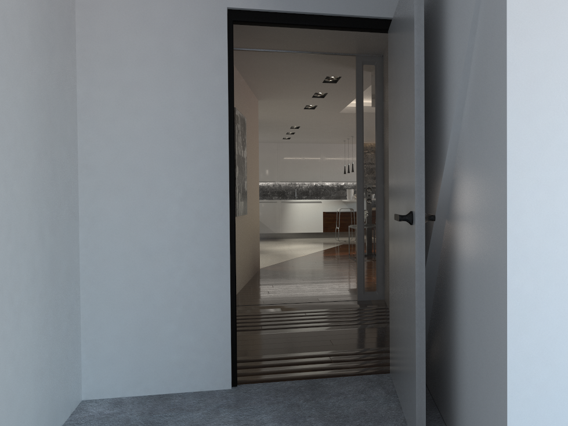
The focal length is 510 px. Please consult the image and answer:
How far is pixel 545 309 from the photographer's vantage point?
1.44 metres

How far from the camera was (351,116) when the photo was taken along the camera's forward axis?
8993 millimetres

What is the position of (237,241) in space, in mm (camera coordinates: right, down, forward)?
(-511, 316, 5735)

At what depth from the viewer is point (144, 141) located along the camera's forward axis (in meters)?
2.80

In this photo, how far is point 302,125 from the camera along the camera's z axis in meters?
10.2

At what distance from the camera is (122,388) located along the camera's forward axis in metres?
2.83

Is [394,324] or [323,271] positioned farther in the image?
[323,271]

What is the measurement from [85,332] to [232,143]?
49.4 inches

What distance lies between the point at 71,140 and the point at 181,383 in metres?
1.40

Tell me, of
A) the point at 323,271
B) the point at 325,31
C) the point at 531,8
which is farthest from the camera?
the point at 323,271

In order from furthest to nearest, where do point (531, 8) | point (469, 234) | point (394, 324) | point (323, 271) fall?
point (323, 271) → point (394, 324) → point (469, 234) → point (531, 8)

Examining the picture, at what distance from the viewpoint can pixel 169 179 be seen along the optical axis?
9.25ft

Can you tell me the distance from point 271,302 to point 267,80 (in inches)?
109

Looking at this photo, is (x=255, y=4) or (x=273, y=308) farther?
(x=273, y=308)

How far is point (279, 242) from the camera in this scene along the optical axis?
40.2 feet

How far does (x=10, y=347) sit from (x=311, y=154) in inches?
469

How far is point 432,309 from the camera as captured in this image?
2603 mm

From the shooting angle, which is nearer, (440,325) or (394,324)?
(440,325)

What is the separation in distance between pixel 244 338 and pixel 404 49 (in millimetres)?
2484

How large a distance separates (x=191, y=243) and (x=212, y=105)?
2.48 feet

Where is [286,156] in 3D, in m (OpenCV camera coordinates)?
(0.07, -1.48, 13.52)

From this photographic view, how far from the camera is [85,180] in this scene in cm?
279

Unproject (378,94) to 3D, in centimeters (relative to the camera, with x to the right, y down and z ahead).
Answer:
(97, -121, 513)
